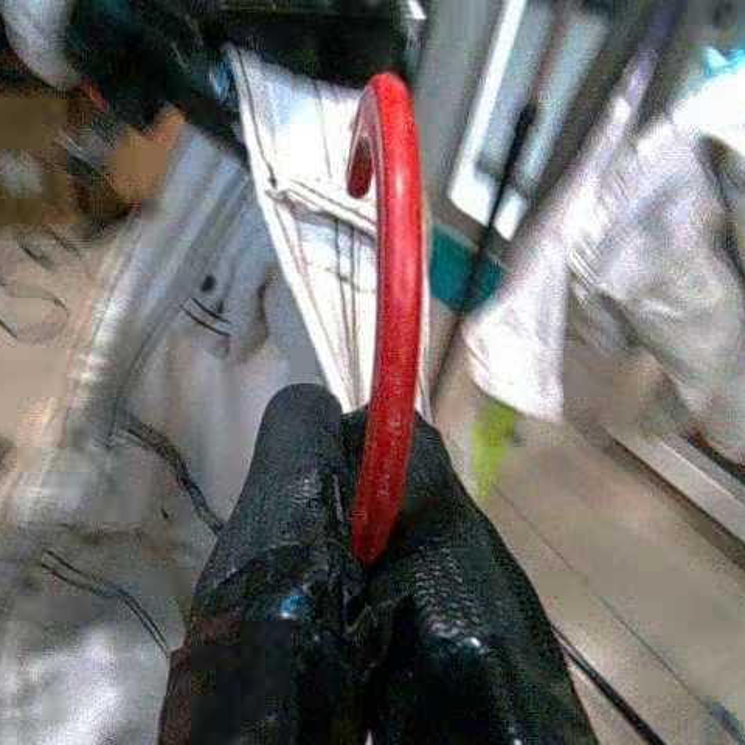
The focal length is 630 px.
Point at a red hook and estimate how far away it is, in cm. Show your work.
Position in the image: (385, 135)
Edges: (385, 73), (389, 539)
Size in pixels = √((389 − 385)² + (539 − 73)²) = 466 px
Actual size ≈ 4.9 cm
Depth = focal length × actual size ÷ size in pixels = 630 × 4.9 ÷ 466 = 6.6 cm
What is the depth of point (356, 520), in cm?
6.3
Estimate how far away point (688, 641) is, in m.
0.952
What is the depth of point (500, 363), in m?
0.590
